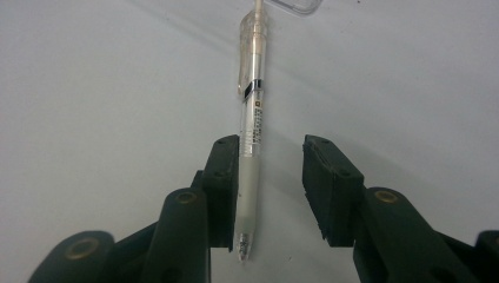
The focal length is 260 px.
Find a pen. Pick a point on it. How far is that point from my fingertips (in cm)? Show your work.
Where the fingertips would meet: pixel (269, 156), depth ≈ 11.2 cm
Pen: pixel (253, 118), depth ≈ 14.5 cm
Forward = object depth - fingertip depth = 14.5 - 11.2 = 3.3 cm
Right of the fingertips ≈ -0.6 cm
Down from the fingertips ≈ -1.9 cm
Straight-line distance = sqrt(forward^2 + right^2 + down^2) = sqrt(3.3^2 + (-0.6)^2 + (-1.9)^2) = 3.9 cm
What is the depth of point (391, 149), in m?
0.131
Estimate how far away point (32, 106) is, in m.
0.176
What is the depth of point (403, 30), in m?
0.141
